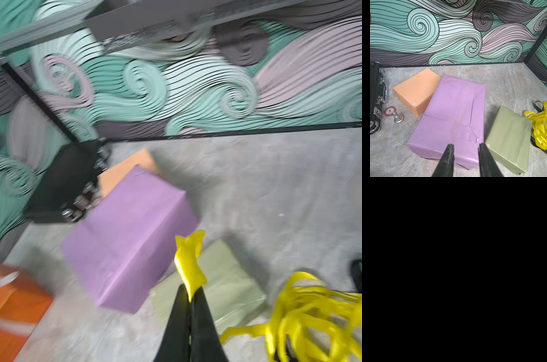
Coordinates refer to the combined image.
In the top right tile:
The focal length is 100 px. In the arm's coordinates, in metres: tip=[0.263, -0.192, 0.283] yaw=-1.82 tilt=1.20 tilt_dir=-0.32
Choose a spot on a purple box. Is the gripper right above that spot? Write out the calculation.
Purple box: pixel (453, 110)
Spot straight below the gripper: (450, 171)
Error right in the image ≈ -0.010 m, ignoring height (the point only appears right of the landing spot because of the viewpoint)
Error up in the image ≈ 0.120 m
Image right, in the arm's axes = (cos(yaw), sin(yaw)) = (cos(-1.82), sin(-1.82)) = (-0.247, -0.969)
Image up, in the arm's axes = (-sin(yaw), cos(yaw)) = (0.969, -0.247)
Move = error right × image right + error up × image up = -0.010 × (-0.247, -0.969) + 0.120 × (0.969, -0.247) = (0.119, -0.020) m
Goal = tip + move = (0.263, -0.192) + (0.119, -0.020) = (0.382, -0.212) m
Length of the move = √(0.119² + (-0.020)²) = 0.121 m
Lined up (within 0.02 m)? 0.121 ≥ 0.02, so no
